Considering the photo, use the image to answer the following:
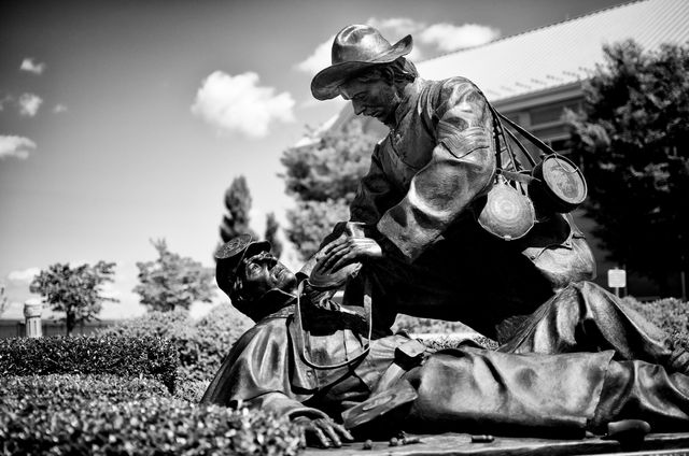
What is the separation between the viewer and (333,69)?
406cm

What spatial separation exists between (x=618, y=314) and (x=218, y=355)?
25.8 feet

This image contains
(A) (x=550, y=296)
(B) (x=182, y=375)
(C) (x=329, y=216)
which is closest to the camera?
(A) (x=550, y=296)

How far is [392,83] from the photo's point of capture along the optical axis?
4207mm

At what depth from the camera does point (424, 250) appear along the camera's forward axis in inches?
149

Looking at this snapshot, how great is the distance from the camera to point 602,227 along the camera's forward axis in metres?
18.6

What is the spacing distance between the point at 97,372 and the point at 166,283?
10091mm

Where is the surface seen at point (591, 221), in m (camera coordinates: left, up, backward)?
(-7.03, 0.20, -21.56)

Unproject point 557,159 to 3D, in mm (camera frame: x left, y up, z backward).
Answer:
(-1180, 379, -4207)

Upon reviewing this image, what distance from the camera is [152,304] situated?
18203mm

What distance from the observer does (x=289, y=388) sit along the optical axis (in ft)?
12.0

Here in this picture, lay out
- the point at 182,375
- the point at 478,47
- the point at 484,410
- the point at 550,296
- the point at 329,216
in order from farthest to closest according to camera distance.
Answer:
the point at 478,47
the point at 329,216
the point at 182,375
the point at 550,296
the point at 484,410

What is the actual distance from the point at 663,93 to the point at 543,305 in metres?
14.8

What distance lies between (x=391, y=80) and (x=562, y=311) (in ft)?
5.06

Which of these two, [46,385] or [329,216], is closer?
[46,385]

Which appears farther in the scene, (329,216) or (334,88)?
(329,216)

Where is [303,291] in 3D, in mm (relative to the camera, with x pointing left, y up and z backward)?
(215, -332, -3934)

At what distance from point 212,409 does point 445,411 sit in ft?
3.54

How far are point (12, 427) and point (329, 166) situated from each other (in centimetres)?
2027

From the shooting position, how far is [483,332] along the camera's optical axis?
4.35 m

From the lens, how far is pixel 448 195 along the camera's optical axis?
12.4 ft

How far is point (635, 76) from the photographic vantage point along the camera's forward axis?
17.5 metres

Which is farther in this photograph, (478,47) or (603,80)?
(478,47)
